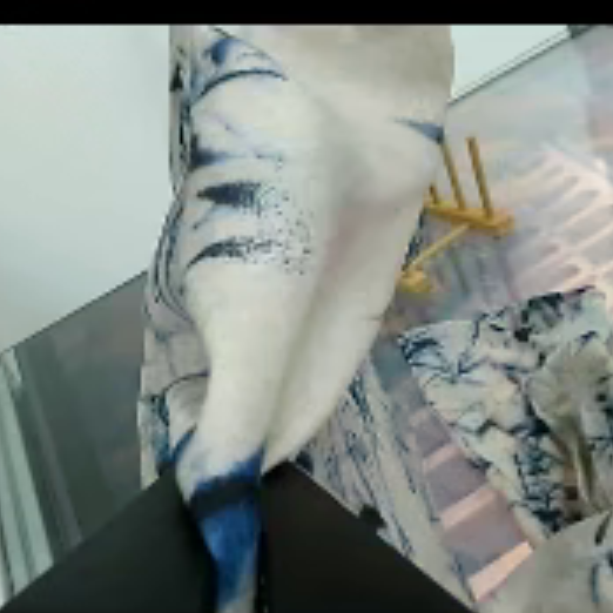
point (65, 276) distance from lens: 1033 mm
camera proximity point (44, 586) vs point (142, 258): Point (44, 586)
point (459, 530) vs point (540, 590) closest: Point (540, 590)
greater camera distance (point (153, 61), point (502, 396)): Point (153, 61)
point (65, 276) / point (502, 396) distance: 652 mm
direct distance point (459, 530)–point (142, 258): 663 mm
